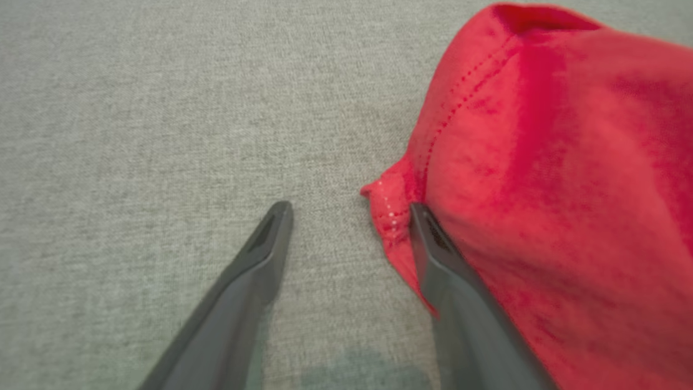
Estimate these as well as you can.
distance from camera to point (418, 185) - 4.0 in.
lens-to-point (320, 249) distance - 3.6 in.
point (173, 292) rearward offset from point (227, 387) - 0.9 in.
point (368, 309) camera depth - 3.3 in.
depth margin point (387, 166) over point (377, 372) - 1.2 in.
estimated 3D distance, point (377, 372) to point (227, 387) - 1.4 in.
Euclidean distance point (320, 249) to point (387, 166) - 1.5 in.
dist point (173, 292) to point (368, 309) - 2.2 in.
